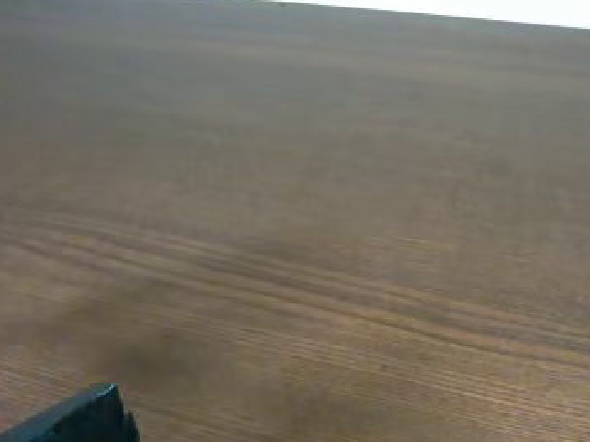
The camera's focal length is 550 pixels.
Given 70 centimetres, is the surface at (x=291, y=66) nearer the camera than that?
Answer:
Yes
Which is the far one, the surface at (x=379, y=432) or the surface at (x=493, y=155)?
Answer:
The surface at (x=493, y=155)
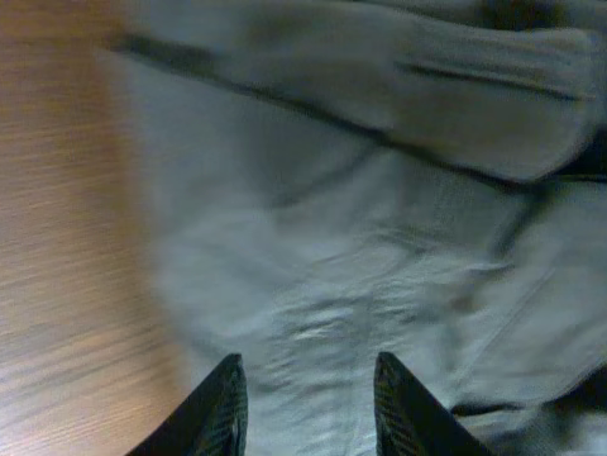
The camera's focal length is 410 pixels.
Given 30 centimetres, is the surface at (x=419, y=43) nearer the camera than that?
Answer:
Yes
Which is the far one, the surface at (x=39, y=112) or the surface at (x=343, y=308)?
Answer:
The surface at (x=343, y=308)
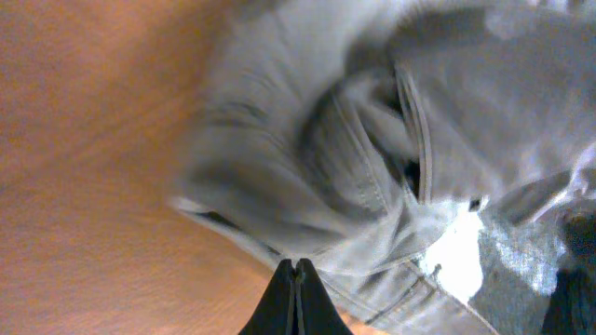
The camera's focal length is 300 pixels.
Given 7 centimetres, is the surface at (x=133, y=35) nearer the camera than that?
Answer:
No
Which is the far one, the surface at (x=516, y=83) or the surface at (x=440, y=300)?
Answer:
The surface at (x=440, y=300)
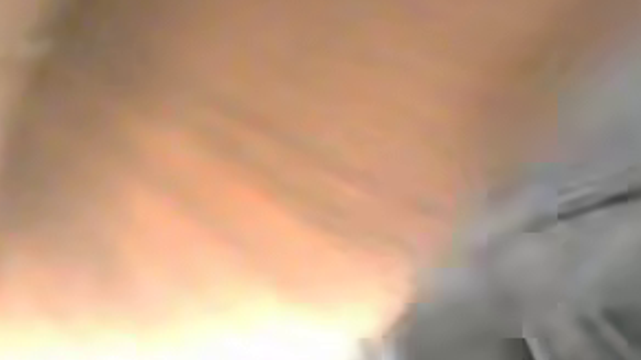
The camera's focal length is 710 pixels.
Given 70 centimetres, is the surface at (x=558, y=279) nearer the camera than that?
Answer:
Yes
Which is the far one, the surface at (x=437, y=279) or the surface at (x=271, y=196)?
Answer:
The surface at (x=271, y=196)
